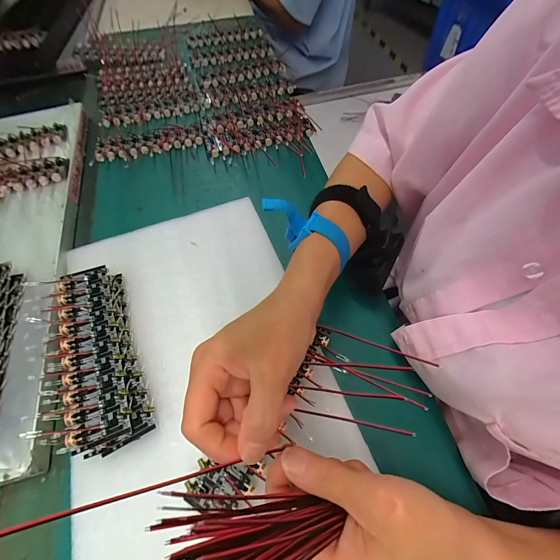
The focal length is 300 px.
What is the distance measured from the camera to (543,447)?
16.8cm

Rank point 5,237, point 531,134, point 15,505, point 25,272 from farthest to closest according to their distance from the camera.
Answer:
point 5,237
point 25,272
point 15,505
point 531,134

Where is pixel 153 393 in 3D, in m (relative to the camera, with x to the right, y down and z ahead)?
(-0.105, 0.095, 0.249)

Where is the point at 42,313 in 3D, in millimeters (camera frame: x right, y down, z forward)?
(-213, 30, 267)

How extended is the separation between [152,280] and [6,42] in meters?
0.609

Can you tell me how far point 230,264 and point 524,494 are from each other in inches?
11.64

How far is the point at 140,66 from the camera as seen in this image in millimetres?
602

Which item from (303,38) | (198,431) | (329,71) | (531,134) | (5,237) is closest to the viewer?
(198,431)

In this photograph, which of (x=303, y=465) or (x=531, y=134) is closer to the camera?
(x=303, y=465)

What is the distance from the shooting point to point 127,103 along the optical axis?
51.3 centimetres

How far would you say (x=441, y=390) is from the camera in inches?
8.47

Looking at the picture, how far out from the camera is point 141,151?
0.440 metres

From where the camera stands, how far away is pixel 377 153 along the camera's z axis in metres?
0.268

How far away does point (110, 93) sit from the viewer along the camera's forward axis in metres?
0.525

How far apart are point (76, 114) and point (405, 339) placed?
0.573 metres

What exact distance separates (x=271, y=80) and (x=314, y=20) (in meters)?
0.520

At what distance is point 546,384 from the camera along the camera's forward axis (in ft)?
0.520

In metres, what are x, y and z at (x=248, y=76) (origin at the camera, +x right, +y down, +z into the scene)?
(-0.057, -0.371, 0.546)

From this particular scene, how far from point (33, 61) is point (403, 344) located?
74.6cm

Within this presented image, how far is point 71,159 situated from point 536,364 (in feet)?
1.790

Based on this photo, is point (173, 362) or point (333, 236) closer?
point (333, 236)

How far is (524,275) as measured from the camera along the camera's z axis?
0.192m

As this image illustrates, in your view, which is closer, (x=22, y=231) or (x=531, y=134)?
(x=531, y=134)
